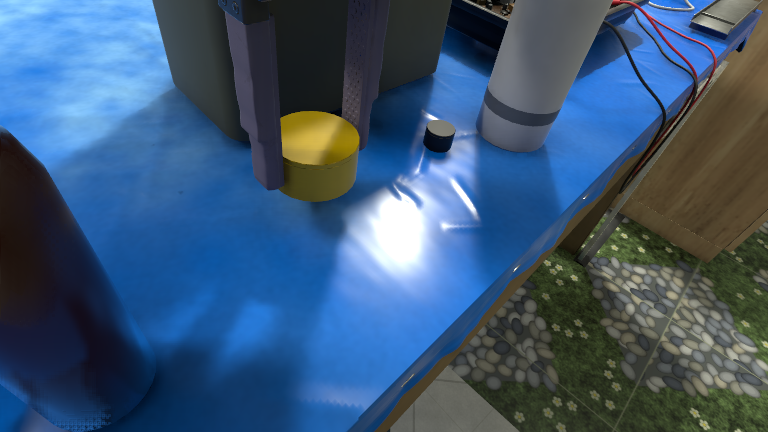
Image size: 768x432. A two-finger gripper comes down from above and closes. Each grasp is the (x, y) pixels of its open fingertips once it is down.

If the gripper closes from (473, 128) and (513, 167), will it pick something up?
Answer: No

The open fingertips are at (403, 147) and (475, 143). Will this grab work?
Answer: No

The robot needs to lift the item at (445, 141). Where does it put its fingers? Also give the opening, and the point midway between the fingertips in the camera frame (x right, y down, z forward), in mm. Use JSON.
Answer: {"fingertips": [[424, 119], [447, 165]], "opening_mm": 66, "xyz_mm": [44, -64, 362]}

